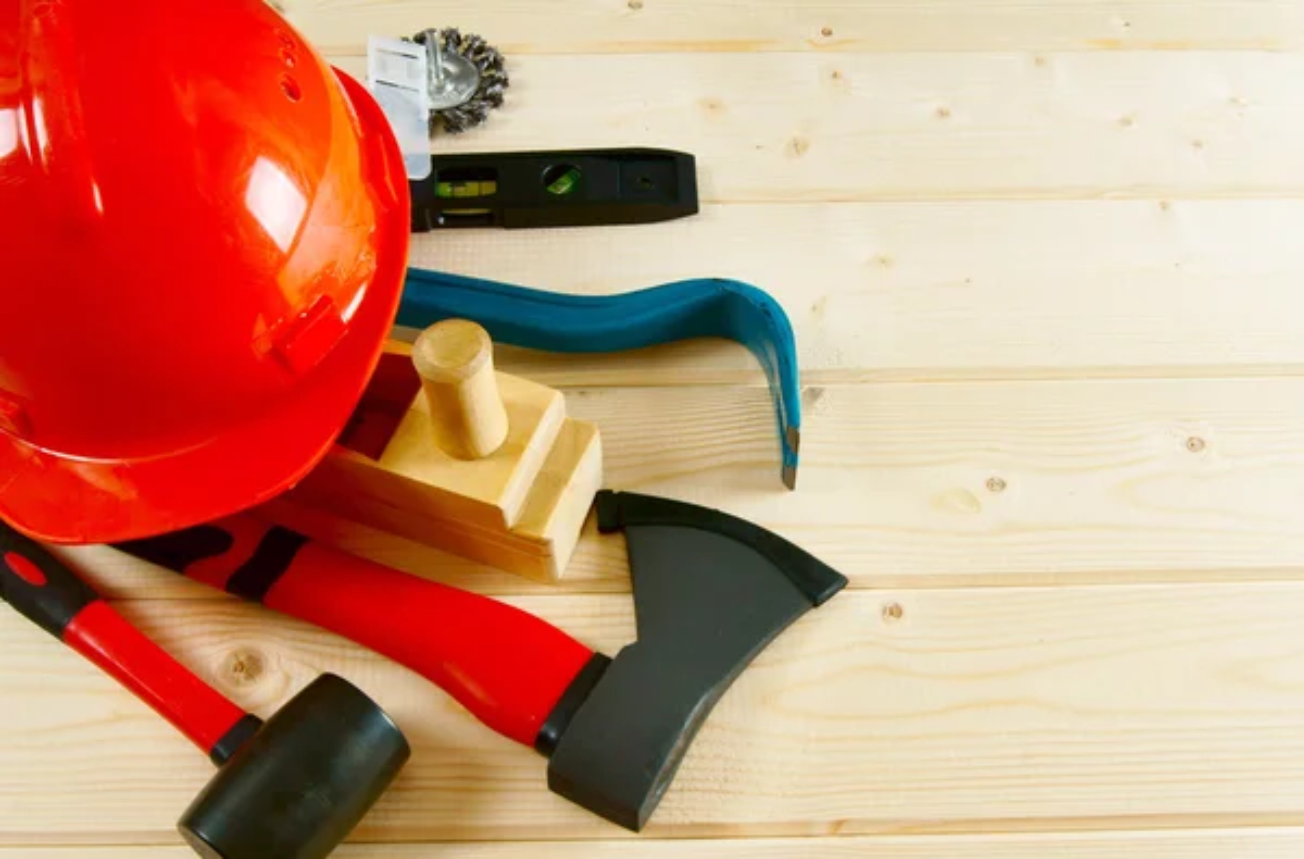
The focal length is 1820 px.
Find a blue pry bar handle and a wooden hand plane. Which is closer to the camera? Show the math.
Blue pry bar handle: at (624, 325), depth ≈ 91.0 cm
Wooden hand plane: at (464, 457), depth ≈ 82.2 cm
Depths: 82.2 < 91.0
Closer: wooden hand plane
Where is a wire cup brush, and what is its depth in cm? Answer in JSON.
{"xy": [461, 79], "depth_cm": 103.0}
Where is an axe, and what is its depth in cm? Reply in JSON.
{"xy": [542, 662], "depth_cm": 82.8}
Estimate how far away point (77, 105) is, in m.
0.725
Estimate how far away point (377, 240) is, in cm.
83.7
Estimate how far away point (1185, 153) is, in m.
1.027
